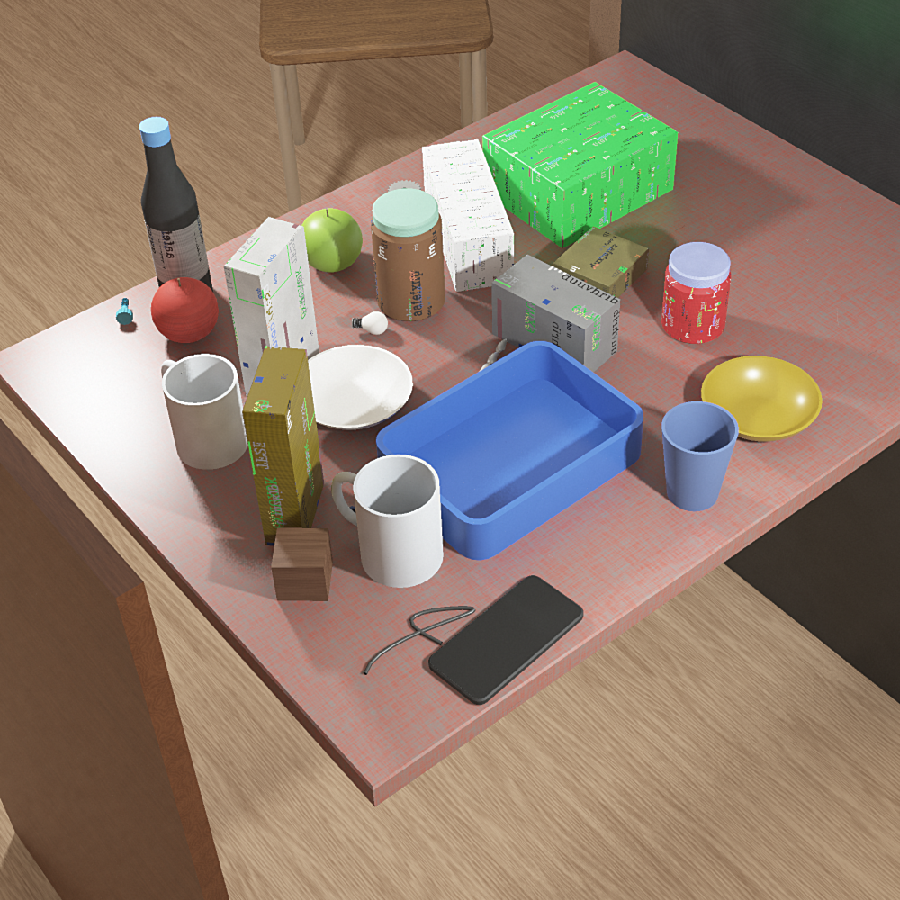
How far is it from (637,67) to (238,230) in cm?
133.8

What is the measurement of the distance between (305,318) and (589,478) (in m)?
0.354

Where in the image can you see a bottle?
(171,211)

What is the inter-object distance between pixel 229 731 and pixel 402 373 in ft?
2.997

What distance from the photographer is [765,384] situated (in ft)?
5.329

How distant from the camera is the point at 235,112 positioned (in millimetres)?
3544

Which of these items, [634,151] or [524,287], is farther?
[634,151]

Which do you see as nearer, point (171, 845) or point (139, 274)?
point (171, 845)

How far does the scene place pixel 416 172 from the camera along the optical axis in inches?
76.09

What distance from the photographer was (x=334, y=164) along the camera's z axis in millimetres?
3386

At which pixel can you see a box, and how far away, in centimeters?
[555, 311], 161.7 centimeters

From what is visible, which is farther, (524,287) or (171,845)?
(524,287)

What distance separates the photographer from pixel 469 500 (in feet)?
5.015

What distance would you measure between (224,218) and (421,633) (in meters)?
2.012

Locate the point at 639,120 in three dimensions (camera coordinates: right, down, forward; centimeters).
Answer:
(22.8, -39.7, 184.9)

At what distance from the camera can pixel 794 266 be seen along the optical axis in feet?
5.827

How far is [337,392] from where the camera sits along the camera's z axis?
164.5 cm

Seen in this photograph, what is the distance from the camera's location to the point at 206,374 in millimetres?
1580

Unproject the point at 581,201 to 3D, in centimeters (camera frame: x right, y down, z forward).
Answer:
(15.3, -28.9, 178.6)
